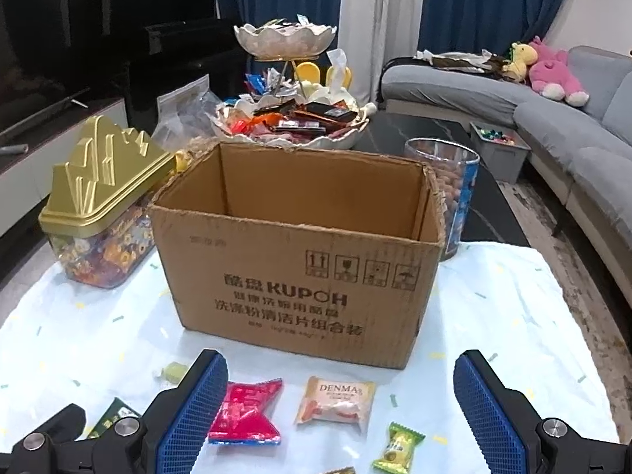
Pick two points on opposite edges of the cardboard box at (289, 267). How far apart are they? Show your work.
Real size ≈ 20.5 cm
Edge pixels: (276, 348), (309, 150)
Size in the image = √((309 − 276)² + (348 − 150)²) = 201 px
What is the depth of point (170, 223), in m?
0.262
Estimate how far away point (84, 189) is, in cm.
33.5
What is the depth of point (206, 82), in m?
0.654
